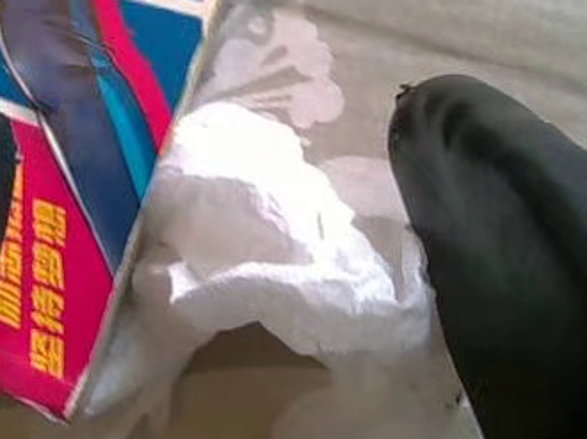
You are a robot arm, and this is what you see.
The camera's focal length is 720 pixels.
Seen from the camera, the crumpled white tissue at (257, 262) lies at a depth of 10.1 centimeters.
In this image, the depth of point (255, 143) is roughly 11.3 centimeters.
The depth at point (214, 224) is 10.5 centimeters.
Comparing point (522, 185) with point (337, 23), the object at greater depth is point (337, 23).
The straight-line distance between the crumpled white tissue at (257, 262) and point (303, 25) is 4.3 centimeters.
